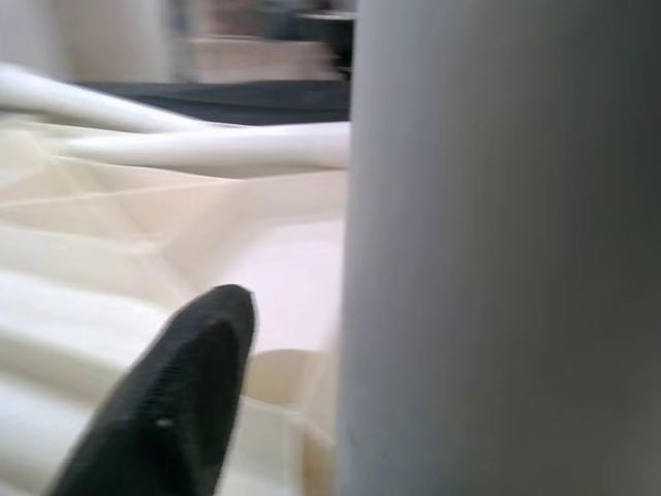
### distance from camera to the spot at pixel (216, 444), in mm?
69mm.

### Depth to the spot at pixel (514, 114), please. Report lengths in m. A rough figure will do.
0.05m from the camera.

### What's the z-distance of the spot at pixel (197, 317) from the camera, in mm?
About 81mm.

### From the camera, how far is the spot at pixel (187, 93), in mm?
Depth: 780mm.

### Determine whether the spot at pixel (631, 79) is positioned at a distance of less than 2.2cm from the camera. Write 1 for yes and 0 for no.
0

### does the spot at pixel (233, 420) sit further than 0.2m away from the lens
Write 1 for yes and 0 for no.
0

